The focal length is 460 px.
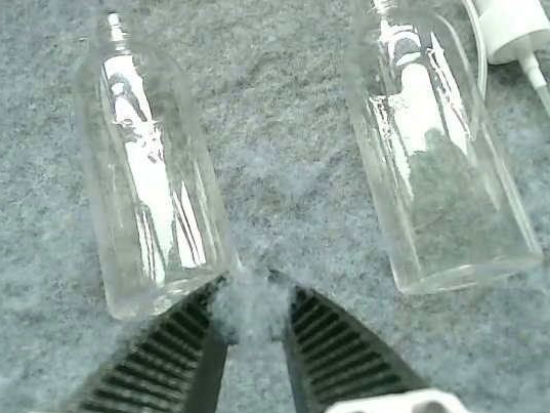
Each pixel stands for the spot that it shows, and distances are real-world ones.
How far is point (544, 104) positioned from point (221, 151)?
126mm

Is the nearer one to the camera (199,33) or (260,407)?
(260,407)

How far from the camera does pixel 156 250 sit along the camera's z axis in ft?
0.457

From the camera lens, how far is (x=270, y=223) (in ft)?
0.562

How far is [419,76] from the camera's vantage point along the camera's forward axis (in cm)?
15.5

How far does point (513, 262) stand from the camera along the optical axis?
16.1 cm

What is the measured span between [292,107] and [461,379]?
0.381ft

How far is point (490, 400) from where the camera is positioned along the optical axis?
147 mm

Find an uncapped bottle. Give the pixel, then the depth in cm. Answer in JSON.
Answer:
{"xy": [152, 171], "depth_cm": 14.8}

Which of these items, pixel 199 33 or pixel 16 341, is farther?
pixel 199 33

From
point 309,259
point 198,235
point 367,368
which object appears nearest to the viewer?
point 367,368

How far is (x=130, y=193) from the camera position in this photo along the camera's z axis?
144 mm

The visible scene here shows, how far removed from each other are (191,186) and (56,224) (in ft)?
0.209

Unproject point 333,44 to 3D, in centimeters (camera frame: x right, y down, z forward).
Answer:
(2.5, -6.9, 19.9)

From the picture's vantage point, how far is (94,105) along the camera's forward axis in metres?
0.154

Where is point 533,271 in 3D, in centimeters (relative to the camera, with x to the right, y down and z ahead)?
(8.8, 2.2, 16.0)

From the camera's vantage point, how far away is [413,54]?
0.157 metres

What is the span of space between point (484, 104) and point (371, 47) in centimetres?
5.1
